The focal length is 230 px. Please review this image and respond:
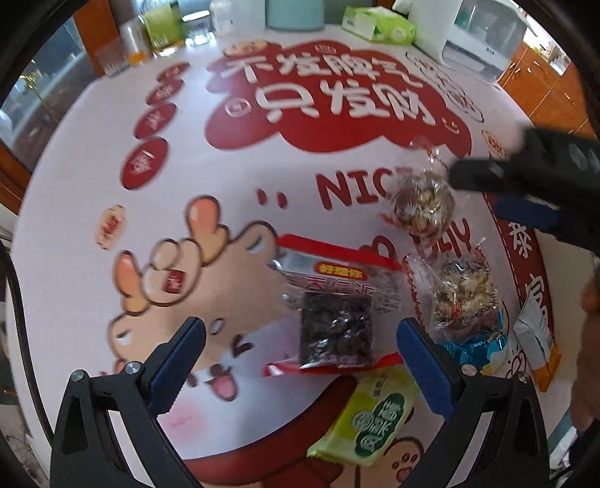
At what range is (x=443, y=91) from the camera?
0.243 metres

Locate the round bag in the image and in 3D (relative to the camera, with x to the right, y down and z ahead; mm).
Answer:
(421, 204), at (79, -32, 131)

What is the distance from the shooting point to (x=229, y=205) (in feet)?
0.513

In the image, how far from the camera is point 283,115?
18.9 centimetres

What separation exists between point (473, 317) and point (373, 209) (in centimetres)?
10.5

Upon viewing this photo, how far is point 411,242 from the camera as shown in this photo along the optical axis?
0.508ft

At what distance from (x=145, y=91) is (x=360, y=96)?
29.3cm

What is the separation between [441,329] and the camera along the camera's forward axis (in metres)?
0.123

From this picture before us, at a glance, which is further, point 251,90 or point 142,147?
point 251,90

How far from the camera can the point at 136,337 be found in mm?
124

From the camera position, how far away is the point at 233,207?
0.513 feet

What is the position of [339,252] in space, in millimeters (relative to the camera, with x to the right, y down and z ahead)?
(27, -1, 150)

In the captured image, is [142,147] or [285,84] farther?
[285,84]

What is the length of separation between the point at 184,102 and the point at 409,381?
32.8cm

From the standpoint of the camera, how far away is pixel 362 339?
111mm

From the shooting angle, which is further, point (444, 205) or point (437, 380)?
point (444, 205)

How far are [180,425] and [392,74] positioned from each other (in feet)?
1.493

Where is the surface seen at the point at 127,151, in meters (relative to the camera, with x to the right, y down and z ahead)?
(-0.178, -0.107, 0.173)

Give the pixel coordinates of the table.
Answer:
(93, 158)
